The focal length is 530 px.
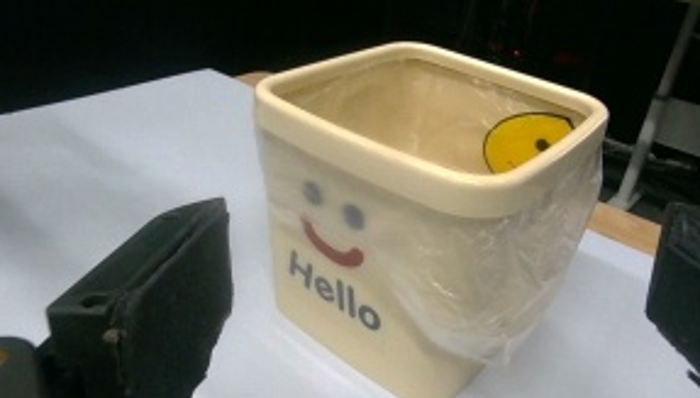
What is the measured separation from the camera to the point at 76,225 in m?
0.420

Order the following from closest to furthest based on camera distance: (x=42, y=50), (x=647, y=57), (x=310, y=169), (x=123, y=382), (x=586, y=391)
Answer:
(x=123, y=382)
(x=310, y=169)
(x=586, y=391)
(x=42, y=50)
(x=647, y=57)

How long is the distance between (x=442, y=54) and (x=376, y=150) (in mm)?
163

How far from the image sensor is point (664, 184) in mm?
1949

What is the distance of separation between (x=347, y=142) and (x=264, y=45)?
3.749ft

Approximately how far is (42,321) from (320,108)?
21.4cm

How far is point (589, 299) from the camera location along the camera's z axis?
0.379m

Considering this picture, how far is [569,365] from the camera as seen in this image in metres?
0.324

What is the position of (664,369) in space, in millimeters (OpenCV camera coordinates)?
(202, 110, 324)

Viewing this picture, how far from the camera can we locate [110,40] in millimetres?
934

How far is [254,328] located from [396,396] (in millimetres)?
100

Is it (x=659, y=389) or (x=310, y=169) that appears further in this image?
(x=659, y=389)

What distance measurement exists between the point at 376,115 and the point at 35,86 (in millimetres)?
699

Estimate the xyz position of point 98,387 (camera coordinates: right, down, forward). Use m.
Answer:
(-0.030, 0.023, 0.065)

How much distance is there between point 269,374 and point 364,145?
155 millimetres

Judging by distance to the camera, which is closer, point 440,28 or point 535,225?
point 535,225

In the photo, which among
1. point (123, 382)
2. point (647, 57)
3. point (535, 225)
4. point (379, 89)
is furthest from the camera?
point (647, 57)

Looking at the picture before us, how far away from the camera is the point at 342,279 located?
0.286 meters

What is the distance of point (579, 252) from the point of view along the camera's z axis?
1.409 feet

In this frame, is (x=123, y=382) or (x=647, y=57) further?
(x=647, y=57)

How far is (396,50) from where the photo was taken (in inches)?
14.31

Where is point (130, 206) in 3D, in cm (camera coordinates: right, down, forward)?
(-17.8, 0.6, 44.6)

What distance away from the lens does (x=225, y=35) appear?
1.177 meters
